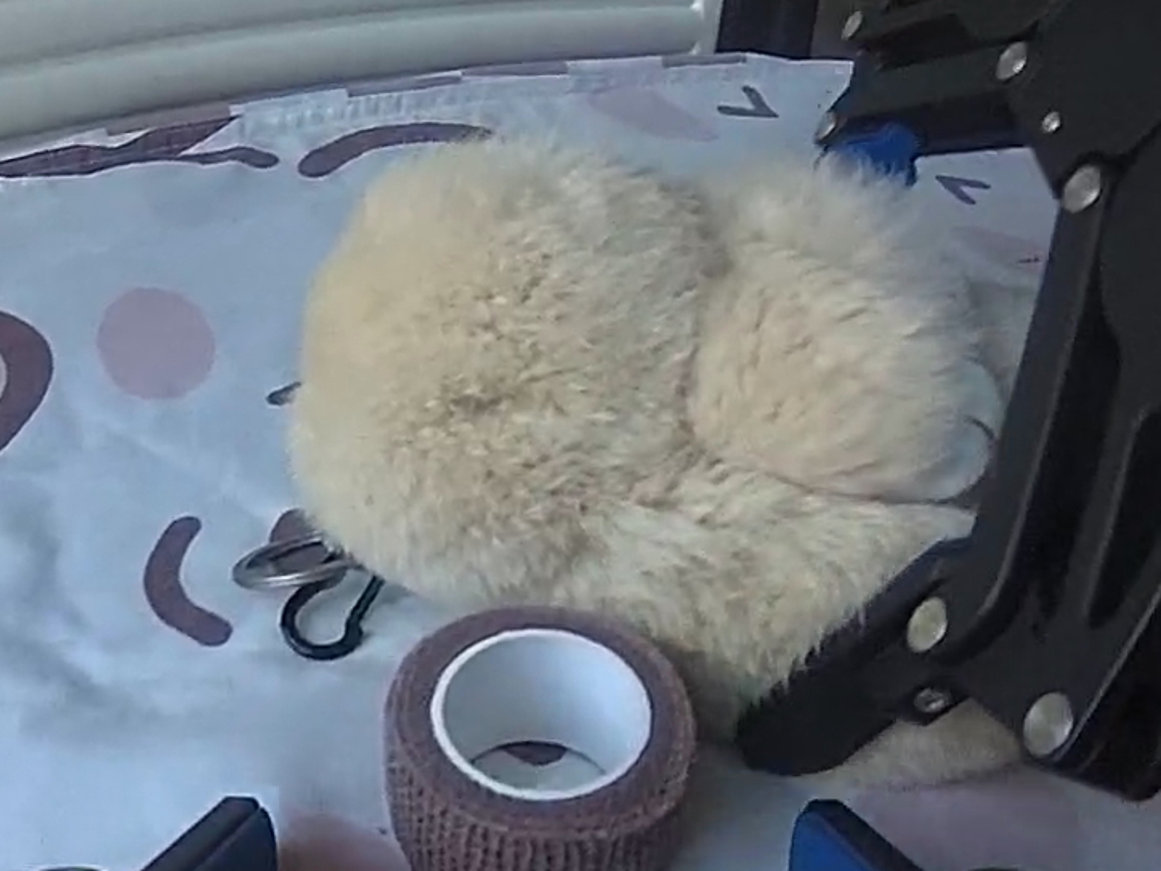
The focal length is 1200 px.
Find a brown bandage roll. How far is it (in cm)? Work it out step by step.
Pixel: (539, 738)
Endpoints: (387, 769), (690, 769)
Span in the image = 690 − 387 = 303 px
Real span ≈ 3.9 cm
Depth = focal length × real span / span in the image = 1200 × 3.9 / 303 = 15.4 cm
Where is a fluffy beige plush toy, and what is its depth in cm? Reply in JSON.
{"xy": [691, 413], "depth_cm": 16.6}
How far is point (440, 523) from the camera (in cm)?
17.6
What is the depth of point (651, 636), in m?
0.167
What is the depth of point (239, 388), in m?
0.258
